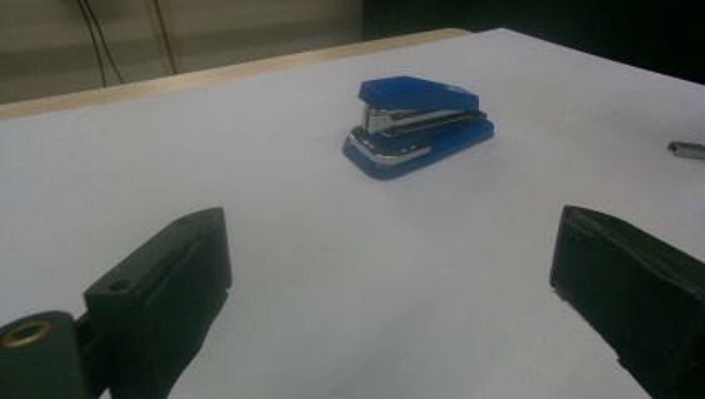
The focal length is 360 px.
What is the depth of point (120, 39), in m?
1.195
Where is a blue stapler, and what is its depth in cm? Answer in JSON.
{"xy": [424, 120], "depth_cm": 28.5}
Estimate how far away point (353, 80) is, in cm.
40.7
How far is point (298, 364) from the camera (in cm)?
15.9
